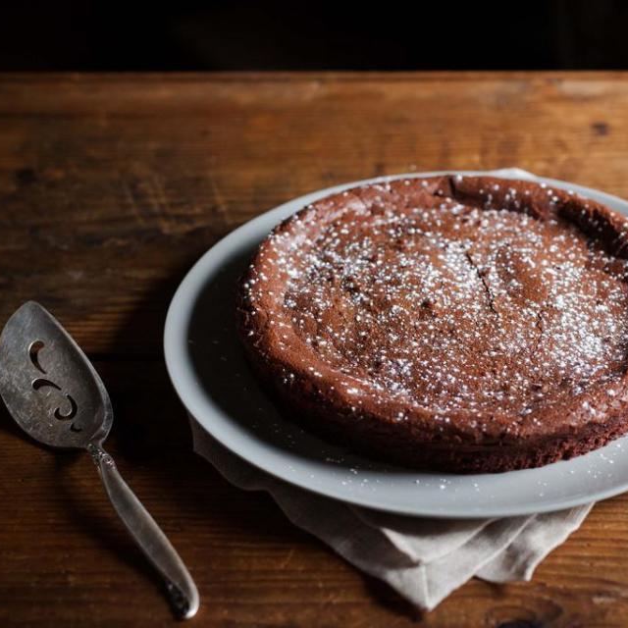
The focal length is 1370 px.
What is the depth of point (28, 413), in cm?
69.0
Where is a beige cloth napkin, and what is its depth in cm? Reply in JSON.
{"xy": [511, 537], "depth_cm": 62.7}
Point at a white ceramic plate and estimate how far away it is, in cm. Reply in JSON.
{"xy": [452, 497], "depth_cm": 62.7}
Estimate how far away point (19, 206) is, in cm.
89.6
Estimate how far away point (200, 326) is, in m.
0.728
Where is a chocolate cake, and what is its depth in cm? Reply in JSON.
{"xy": [465, 321], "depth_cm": 71.3}
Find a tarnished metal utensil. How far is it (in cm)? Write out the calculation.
Location: (81, 425)
Opposite edges: (11, 319), (193, 613)
Apparent span = √((193 − 11)² + (613 − 319)²) = 346 px
Physical span ≈ 17.6 cm
Depth = focal length × physical span ÷ apparent span = 1370 × 17.6 ÷ 346 = 69.7 cm
